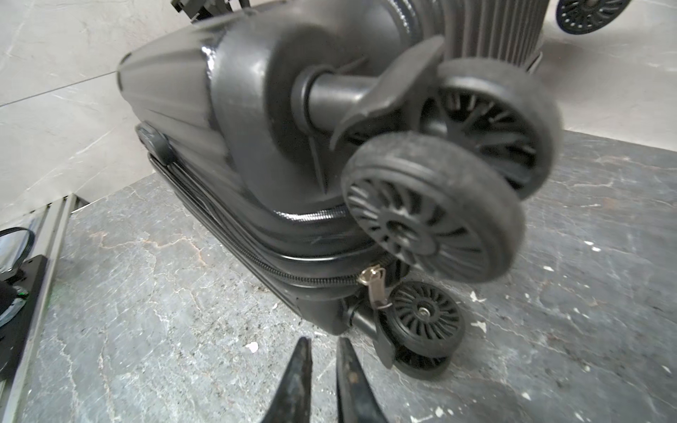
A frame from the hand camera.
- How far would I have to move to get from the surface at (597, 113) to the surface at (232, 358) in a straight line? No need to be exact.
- 558 millimetres.
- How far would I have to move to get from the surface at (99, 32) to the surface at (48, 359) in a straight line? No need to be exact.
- 534 millimetres.
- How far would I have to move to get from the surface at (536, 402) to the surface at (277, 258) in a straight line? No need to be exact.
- 196 millimetres.
